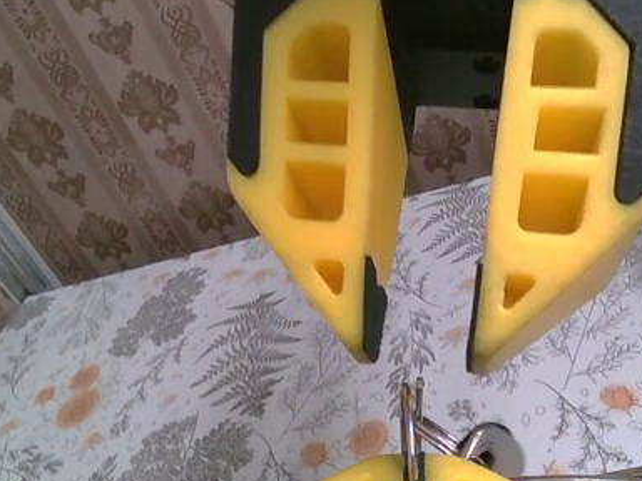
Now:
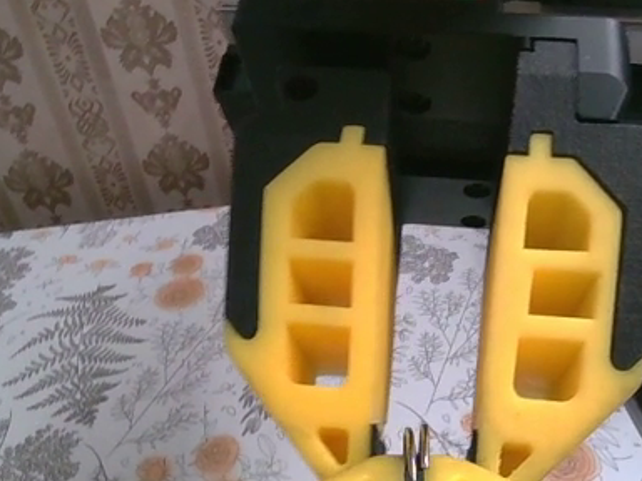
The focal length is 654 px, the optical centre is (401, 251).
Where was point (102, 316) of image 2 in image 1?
[265, 320]
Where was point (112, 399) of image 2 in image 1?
[277, 393]
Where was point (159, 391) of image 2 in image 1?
[316, 384]
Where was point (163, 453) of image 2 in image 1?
[321, 438]
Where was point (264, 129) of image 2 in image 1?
moved
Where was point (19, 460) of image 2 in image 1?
[206, 449]
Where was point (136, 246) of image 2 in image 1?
hidden
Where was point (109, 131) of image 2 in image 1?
hidden
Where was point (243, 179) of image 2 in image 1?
moved
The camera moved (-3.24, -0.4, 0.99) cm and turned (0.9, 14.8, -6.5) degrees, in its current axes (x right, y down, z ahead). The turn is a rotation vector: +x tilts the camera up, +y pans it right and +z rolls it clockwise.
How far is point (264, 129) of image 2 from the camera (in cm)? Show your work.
In image 1: it moved, so can't triangulate
Depth by eye ≈ 11.1 cm
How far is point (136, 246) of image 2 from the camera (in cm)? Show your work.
In image 1: hidden, so can't triangulate
Depth by eye ≈ 59.8 cm
